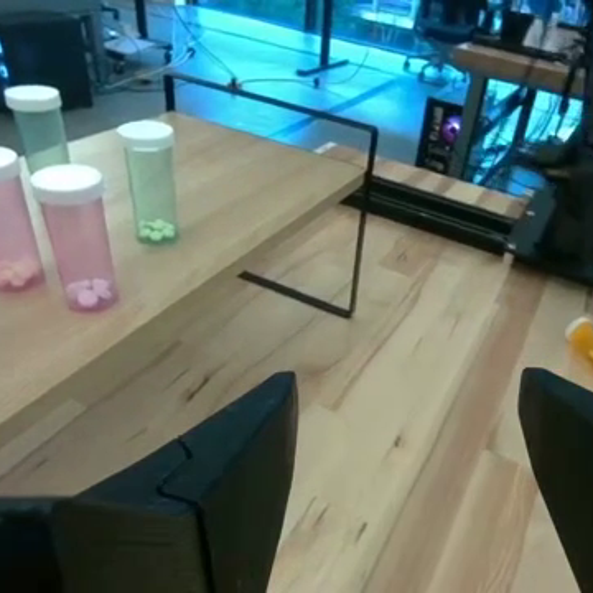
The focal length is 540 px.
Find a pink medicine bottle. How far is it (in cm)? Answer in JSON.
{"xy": [66, 183], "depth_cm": 21.4}
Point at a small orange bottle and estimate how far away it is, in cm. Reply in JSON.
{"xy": [587, 338], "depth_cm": 49.5}
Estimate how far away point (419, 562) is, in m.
0.32
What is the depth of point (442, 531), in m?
0.34
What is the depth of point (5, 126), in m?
2.78
